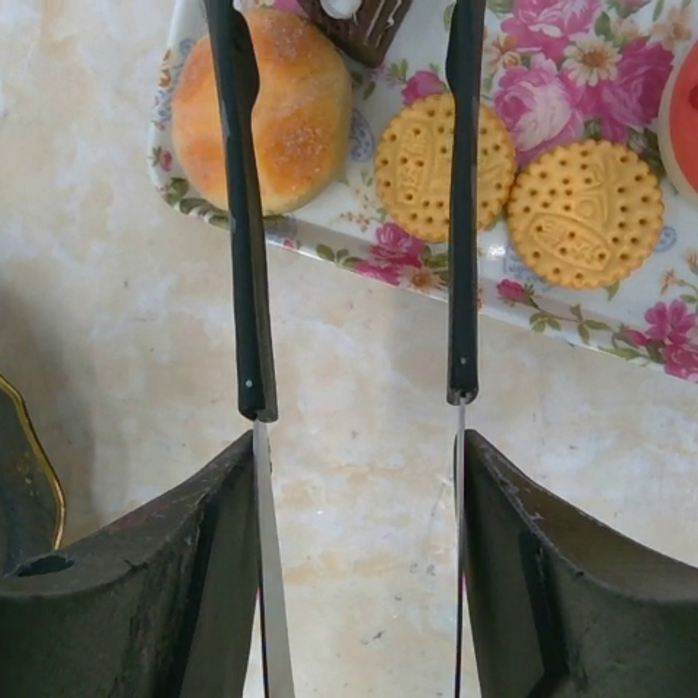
Determine whether a 3 inches forward translation of the gripper leaves the fingertips short of the point level with the brown cake slice.
(a) No
(b) Yes
Answer: b
Is the bun positioned right of where the gripper is?
(a) No
(b) Yes
Answer: a
the spot where the bun at (304, 105) is: what camera-relative move (left/right, up/down, forward/back) gets the brown cake slice at (364, 32) there?
(a) left by 1 inch; up by 1 inch; back by 0 inches
(b) left by 1 inch; down by 1 inch; back by 0 inches
Answer: b
